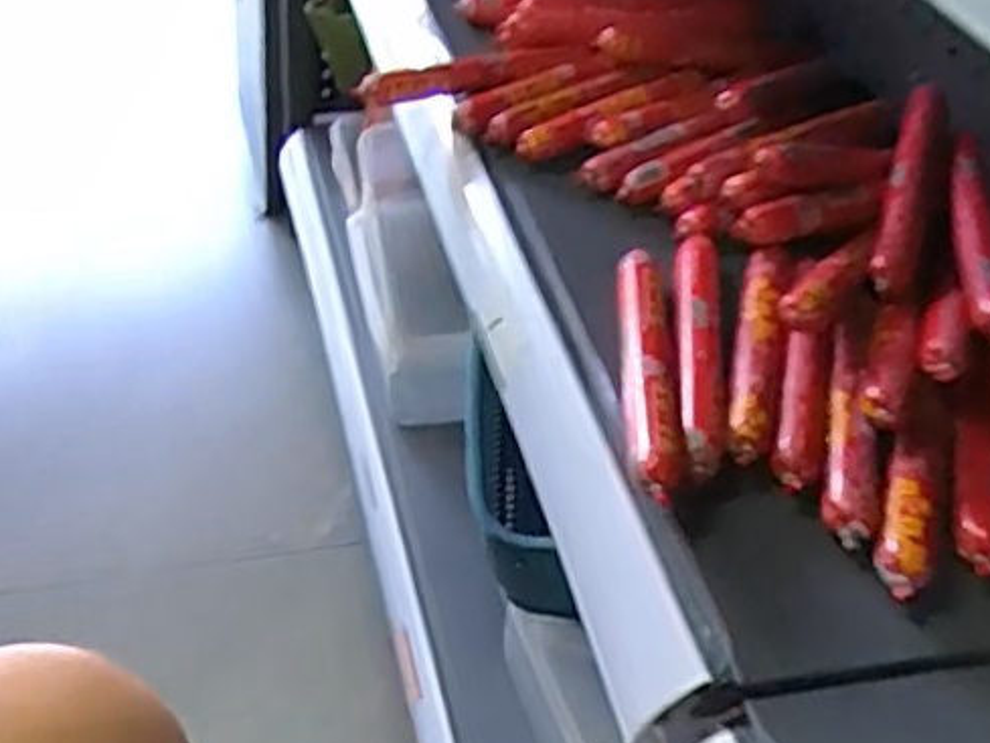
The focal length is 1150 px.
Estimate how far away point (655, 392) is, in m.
0.482
